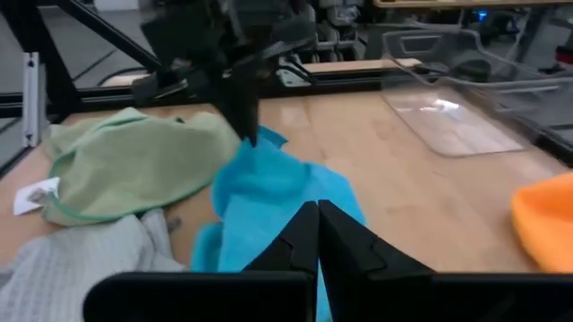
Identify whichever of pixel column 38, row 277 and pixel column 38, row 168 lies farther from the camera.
Pixel column 38, row 168
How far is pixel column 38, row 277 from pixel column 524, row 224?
0.405 m
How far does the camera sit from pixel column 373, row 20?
2.038 m
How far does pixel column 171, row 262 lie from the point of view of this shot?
0.241 m
